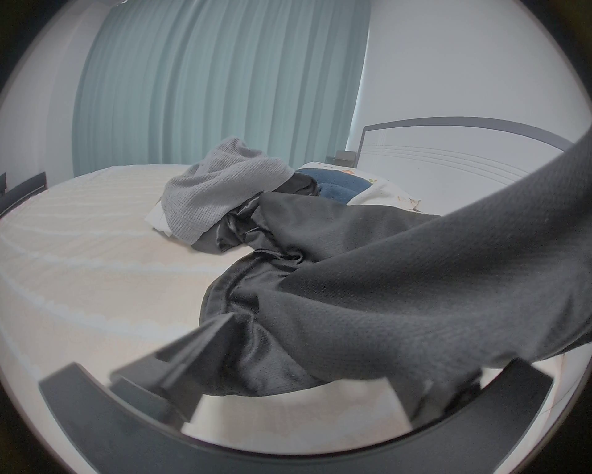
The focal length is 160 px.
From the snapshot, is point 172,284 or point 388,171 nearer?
point 172,284

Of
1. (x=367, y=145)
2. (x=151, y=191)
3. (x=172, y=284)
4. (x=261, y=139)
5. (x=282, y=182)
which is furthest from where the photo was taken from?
(x=261, y=139)

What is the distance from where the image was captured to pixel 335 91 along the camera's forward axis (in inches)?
43.03

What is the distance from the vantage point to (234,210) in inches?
7.78

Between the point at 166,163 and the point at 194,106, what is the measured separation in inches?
21.96

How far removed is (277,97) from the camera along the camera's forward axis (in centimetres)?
104.9

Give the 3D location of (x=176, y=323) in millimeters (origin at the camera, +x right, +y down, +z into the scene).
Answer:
(-92, 68, 97)

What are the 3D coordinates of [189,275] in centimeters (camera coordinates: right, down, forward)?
(-10.8, 4.0, 14.2)

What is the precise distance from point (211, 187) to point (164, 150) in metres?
1.585

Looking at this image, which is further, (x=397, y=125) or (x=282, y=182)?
(x=397, y=125)

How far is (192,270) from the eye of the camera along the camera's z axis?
0.149 meters

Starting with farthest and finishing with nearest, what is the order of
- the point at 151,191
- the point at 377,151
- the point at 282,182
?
the point at 377,151 → the point at 151,191 → the point at 282,182

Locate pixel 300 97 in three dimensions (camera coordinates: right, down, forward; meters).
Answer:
(0.047, -1.165, 1.087)

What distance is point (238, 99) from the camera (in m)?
1.009

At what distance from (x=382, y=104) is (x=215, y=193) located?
1.245m

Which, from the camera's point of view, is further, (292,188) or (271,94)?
(271,94)

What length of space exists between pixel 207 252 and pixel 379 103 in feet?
4.384

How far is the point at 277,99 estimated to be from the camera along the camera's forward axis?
1058mm

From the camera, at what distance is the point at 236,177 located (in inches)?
7.22

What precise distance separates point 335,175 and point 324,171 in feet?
0.086

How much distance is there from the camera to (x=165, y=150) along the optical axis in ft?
3.553

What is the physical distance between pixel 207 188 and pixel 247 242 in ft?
0.281

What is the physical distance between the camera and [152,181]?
0.434m
